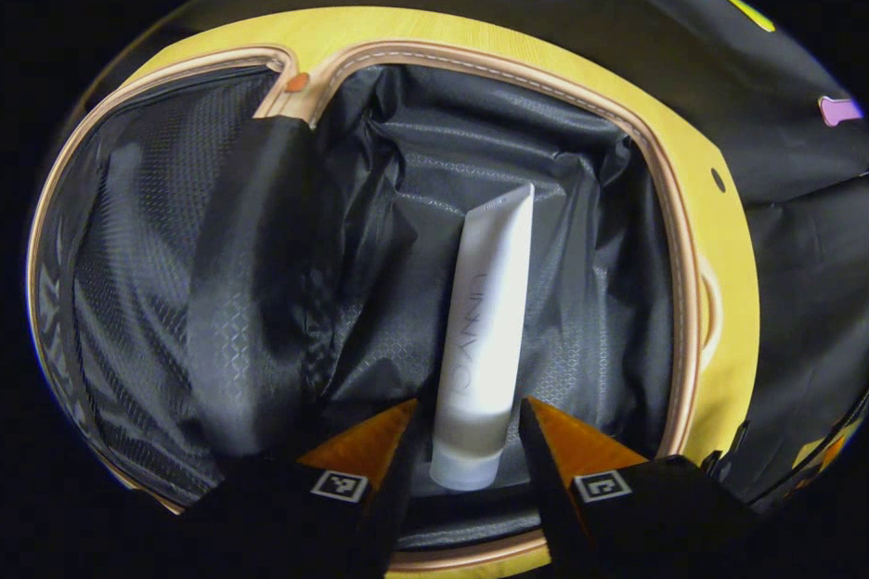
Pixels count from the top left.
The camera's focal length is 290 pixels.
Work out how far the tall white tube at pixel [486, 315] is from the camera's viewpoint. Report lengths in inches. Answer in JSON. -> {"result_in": 4.9}
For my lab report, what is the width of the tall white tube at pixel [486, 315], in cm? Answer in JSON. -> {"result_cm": 3.4}
